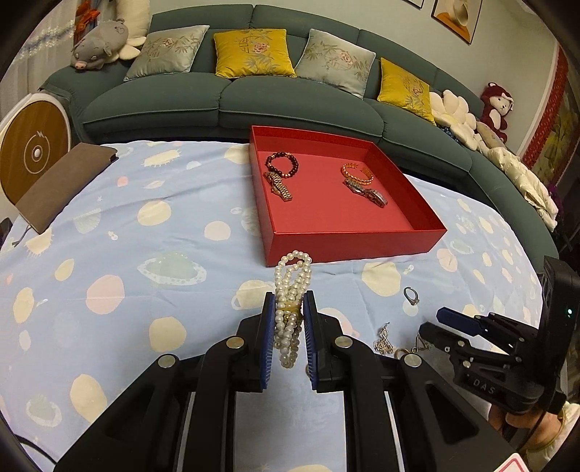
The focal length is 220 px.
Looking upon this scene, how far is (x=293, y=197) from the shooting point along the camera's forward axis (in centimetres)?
29.9

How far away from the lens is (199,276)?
198 mm

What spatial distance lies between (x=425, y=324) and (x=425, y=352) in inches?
1.84

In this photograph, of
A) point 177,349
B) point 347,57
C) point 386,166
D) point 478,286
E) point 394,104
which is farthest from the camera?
point 394,104

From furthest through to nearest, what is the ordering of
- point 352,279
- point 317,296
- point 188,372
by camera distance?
point 352,279
point 317,296
point 188,372

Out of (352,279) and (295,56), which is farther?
(295,56)

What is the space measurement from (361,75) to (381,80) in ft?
0.593

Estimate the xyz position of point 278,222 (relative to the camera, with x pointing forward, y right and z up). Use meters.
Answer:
(0.262, -0.014, 0.025)

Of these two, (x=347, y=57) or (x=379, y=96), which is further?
(x=379, y=96)

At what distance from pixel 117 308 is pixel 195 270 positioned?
0.288ft

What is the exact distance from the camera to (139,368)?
129 millimetres

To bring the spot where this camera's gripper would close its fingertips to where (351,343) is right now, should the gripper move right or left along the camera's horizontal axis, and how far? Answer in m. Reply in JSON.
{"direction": "right", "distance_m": 0.022}

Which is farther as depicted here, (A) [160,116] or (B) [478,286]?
(A) [160,116]

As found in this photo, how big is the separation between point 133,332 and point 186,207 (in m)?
0.157

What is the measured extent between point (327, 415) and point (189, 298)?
154 millimetres

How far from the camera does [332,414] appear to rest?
0.462 ft

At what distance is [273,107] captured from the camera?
2.423 ft

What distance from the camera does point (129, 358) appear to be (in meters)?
0.130

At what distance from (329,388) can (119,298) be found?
198 mm

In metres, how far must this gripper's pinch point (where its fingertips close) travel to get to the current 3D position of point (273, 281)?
0.083

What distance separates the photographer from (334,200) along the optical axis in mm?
313

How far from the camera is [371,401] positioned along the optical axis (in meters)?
0.047

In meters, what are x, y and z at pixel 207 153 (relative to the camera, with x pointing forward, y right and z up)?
(0.329, -0.138, 0.148)

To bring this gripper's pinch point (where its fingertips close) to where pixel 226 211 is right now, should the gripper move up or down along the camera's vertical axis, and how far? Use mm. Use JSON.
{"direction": "up", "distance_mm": 73}

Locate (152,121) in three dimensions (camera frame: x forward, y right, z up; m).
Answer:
(0.678, -0.556, 0.491)

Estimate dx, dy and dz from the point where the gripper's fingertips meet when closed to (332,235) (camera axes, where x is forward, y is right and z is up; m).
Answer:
(0.068, 0.037, 0.043)

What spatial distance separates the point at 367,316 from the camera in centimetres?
20.6
